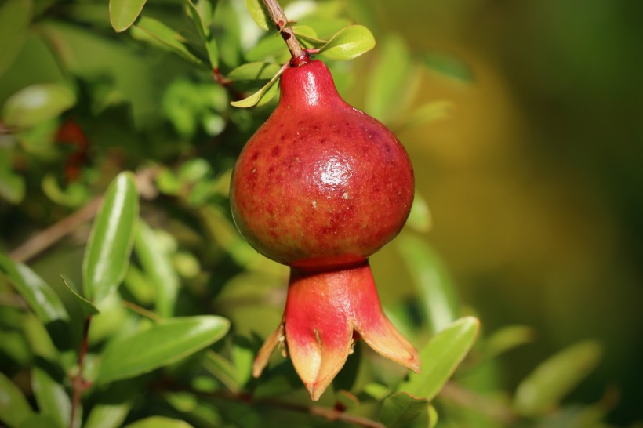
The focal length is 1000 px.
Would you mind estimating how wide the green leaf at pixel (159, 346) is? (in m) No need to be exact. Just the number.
0.01
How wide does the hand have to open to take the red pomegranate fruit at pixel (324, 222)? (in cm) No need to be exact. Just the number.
4
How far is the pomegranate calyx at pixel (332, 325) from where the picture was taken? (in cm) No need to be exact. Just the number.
21
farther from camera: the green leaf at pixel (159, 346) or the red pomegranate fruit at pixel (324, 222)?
green leaf
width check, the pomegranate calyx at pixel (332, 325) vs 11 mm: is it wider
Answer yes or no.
yes
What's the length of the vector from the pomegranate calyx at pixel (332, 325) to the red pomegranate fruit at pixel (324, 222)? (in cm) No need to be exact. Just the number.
3
